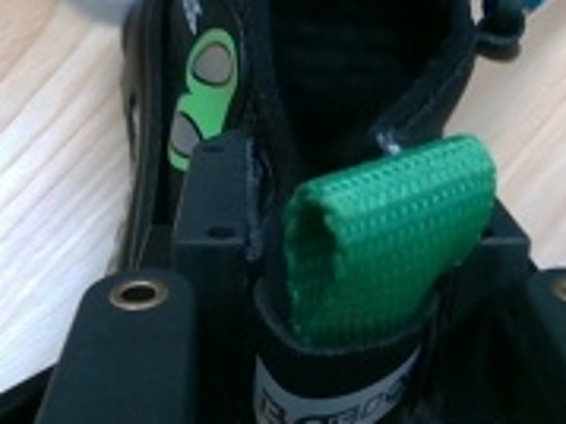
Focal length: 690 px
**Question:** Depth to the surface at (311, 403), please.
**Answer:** 8.3 centimeters

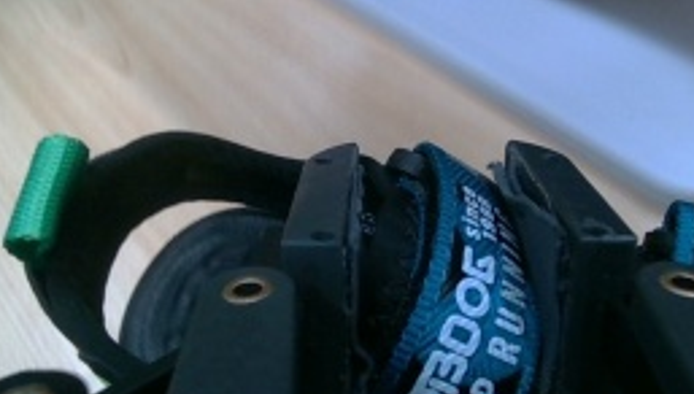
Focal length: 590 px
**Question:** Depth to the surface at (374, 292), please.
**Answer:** 9.1 centimeters

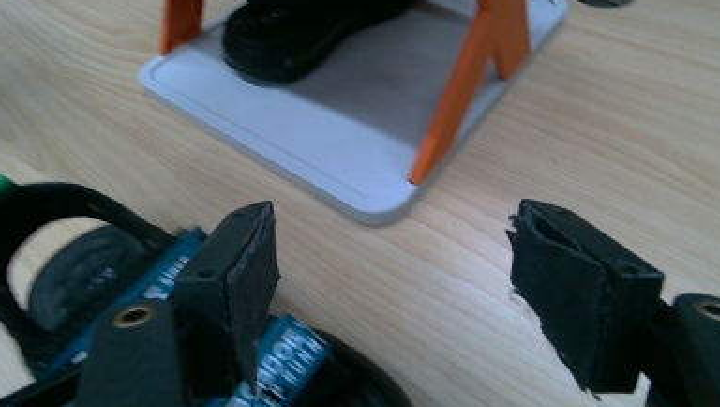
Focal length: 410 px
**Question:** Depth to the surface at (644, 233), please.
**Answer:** 20.8 centimeters

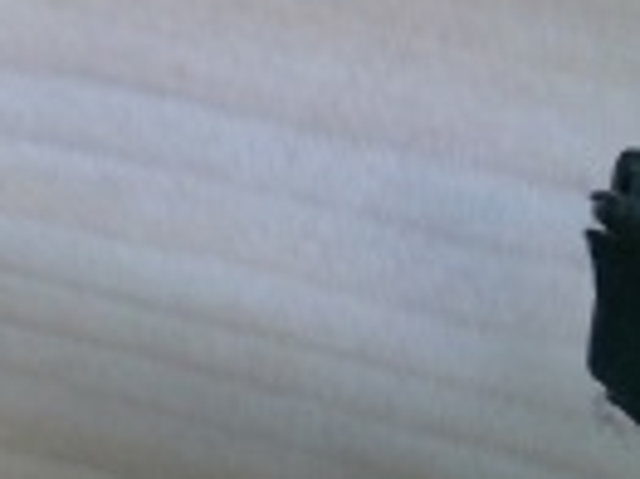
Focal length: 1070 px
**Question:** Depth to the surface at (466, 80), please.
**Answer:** 15.6 centimeters

